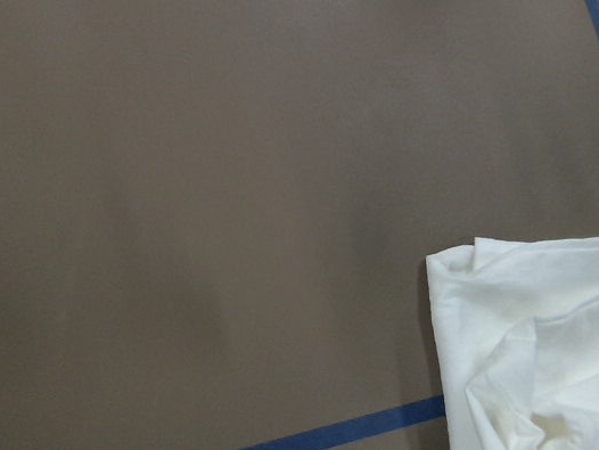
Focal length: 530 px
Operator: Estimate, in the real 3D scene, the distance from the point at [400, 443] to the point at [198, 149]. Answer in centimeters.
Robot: around 17.5 cm
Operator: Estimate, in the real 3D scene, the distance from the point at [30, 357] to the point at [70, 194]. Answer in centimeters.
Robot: around 7.7 cm
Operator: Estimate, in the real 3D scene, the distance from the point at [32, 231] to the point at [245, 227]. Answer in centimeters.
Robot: around 10.0 cm
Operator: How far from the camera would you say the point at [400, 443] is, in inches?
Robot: around 10.0 in
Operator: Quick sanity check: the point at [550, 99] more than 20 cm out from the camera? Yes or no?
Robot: yes
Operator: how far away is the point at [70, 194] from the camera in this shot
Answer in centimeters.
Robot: around 25.8 cm
